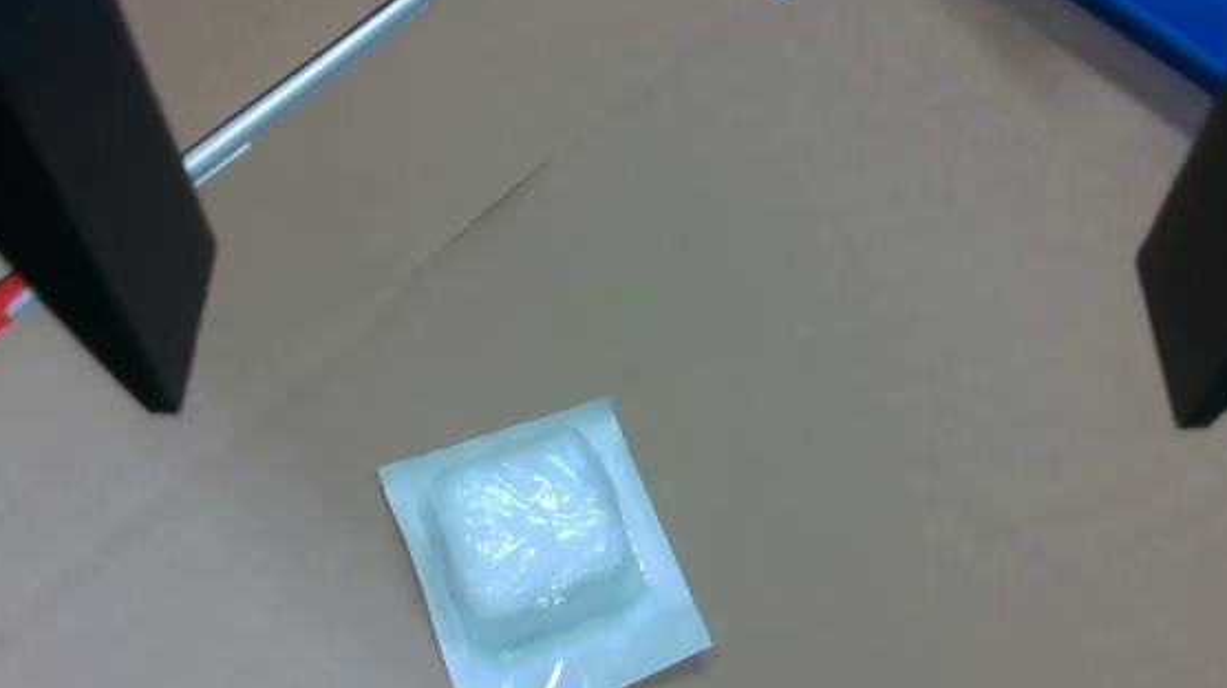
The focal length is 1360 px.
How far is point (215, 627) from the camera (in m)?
0.387
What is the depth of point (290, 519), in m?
0.401
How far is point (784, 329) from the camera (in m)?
0.436
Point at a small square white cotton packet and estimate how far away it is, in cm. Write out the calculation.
Pixel: (561, 603)
Endpoints: (429, 606), (659, 527)
Apparent span = sqrt((659 - 429)^2 + (606 - 527)^2) = 243 px
True span: about 7.1 cm
Distance = focal length * true span / apparent span = 1360 * 7.1 / 243 = 39.7 cm
